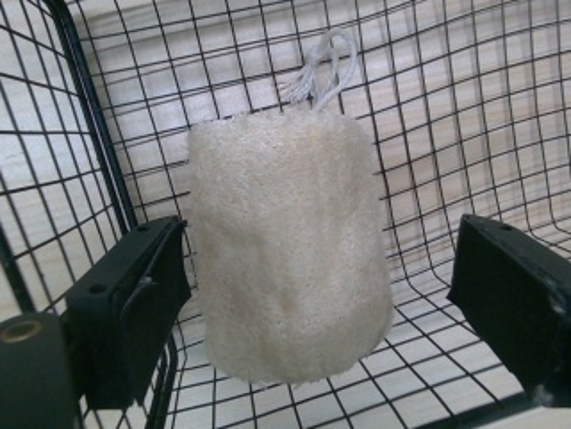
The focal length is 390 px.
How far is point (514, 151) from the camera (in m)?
0.184
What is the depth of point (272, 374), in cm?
11.0
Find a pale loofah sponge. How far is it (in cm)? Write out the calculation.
Position in the image: (288, 249)
Opposite edges: (270, 111), (311, 382)
Span in the image = √((311 − 270)² + (382 − 111)²) = 274 px
True span ≈ 7.7 cm
Depth = focal length × true span ÷ span in the image = 390 × 7.7 ÷ 274 = 11.0 cm
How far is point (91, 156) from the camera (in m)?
0.153
